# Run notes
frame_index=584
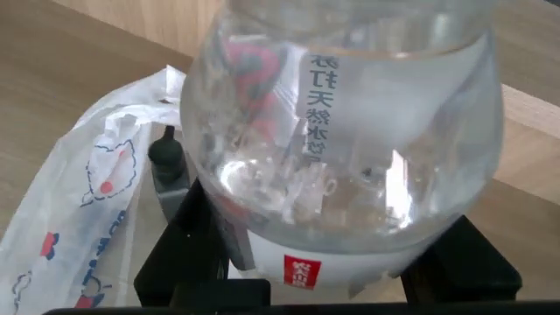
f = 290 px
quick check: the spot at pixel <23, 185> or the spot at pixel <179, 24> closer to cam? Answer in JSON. {"answer": "spot at pixel <23, 185>"}
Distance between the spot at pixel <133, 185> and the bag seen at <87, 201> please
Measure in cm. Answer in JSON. {"answer_cm": 5.0}
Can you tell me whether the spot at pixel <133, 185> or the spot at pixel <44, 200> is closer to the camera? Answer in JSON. {"answer": "spot at pixel <44, 200>"}
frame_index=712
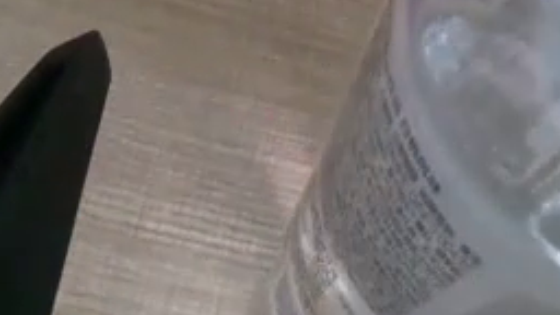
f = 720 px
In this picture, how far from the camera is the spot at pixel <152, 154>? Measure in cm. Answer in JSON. {"answer_cm": 20.5}
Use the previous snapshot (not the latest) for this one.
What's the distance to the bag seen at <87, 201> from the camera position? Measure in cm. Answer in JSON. {"answer_cm": 32.1}
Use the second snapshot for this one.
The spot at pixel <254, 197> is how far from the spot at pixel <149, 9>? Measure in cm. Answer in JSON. {"answer_cm": 6.6}
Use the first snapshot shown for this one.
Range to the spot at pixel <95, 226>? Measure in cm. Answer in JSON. {"answer_cm": 32.6}
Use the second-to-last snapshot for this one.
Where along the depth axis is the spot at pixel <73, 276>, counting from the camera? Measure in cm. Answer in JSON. {"answer_cm": 30.4}
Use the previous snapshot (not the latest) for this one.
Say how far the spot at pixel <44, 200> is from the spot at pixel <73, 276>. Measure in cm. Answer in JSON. {"answer_cm": 8.6}
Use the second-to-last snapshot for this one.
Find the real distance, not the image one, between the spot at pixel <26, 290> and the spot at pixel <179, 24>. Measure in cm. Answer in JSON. {"answer_cm": 37.7}
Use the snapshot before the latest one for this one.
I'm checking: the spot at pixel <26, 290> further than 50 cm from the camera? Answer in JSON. {"answer": false}
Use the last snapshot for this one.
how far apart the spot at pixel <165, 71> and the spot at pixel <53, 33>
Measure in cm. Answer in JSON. {"answer_cm": 3.4}
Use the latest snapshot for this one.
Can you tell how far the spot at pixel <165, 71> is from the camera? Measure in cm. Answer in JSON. {"answer_cm": 21.2}
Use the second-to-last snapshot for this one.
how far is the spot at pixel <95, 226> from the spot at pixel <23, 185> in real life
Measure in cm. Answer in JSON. {"answer_cm": 10.7}
